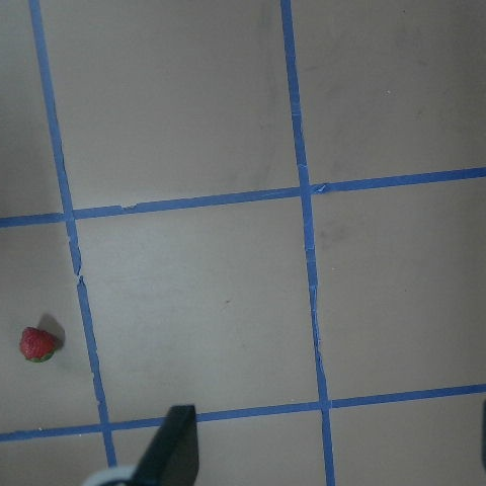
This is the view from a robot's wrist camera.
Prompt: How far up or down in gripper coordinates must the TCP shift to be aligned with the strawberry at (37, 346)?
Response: Move 7.9 cm down.

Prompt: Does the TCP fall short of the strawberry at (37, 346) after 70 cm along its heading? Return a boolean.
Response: False

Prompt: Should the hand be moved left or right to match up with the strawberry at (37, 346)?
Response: The answer is left.

